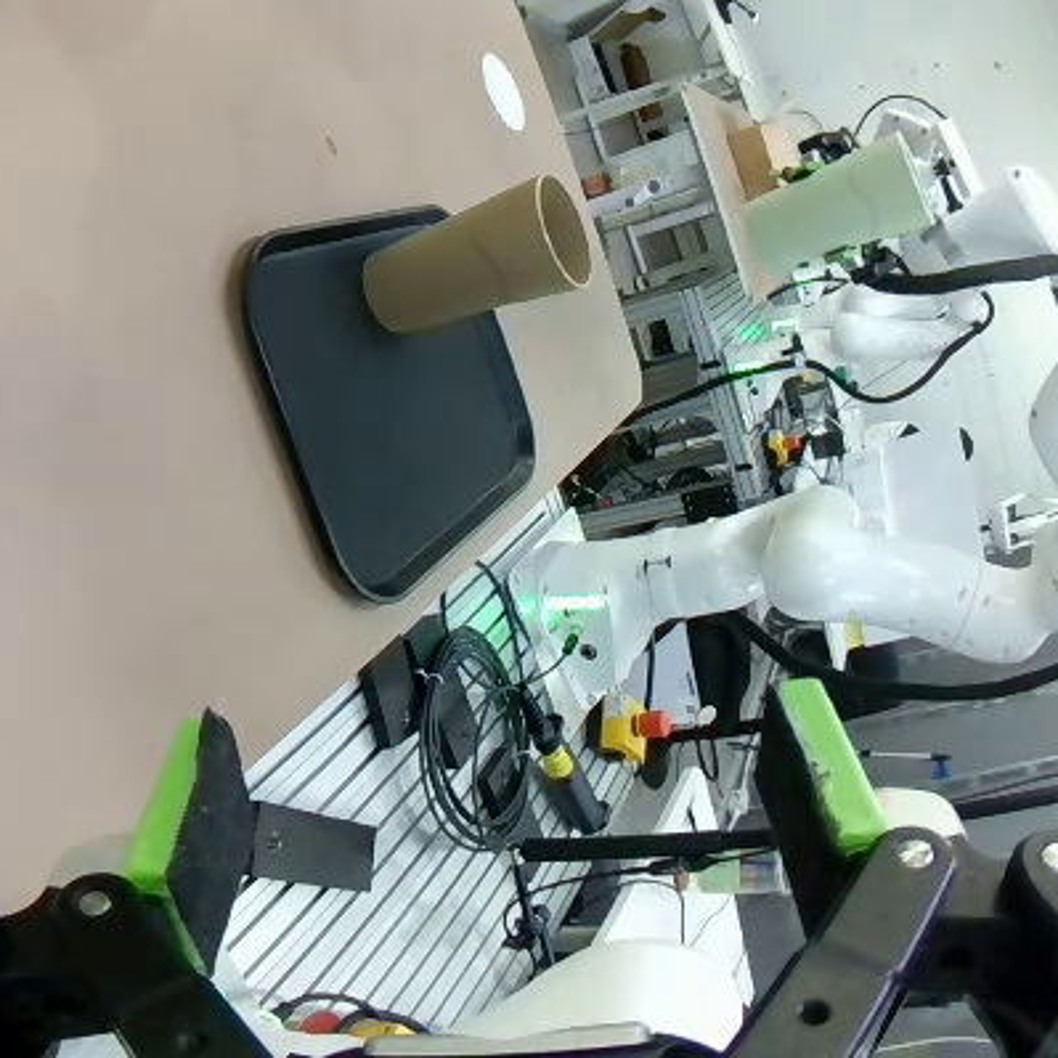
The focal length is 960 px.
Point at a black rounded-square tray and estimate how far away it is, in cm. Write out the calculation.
Location: (409, 441)
Opposite edges: (331, 223), (452, 546)
Apparent size = √((452 - 331)² + (546 - 223)²) = 345 px
Physical size ≈ 26.5 cm
Distance from the camera = focal length · physical size / apparent size = 960 · 26.5 / 345 = 73.7 cm
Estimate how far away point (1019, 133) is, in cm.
411.1
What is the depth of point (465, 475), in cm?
79.2
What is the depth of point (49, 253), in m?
0.476
